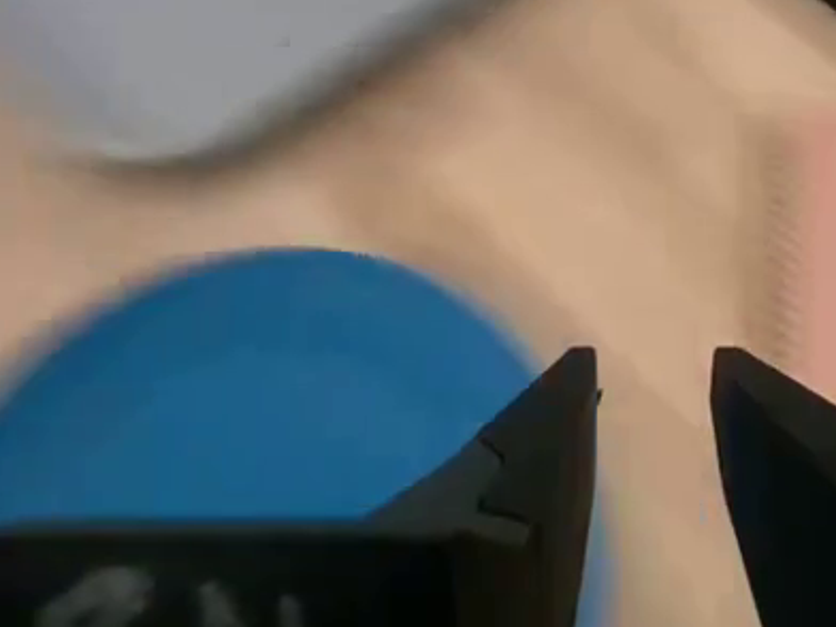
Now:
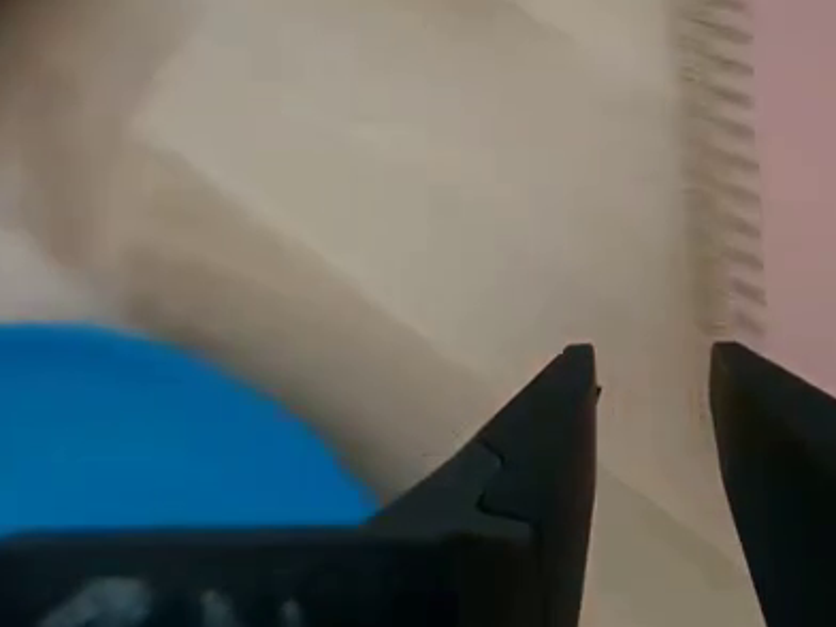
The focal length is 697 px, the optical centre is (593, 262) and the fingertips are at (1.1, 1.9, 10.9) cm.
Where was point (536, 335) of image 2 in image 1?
[648, 332]
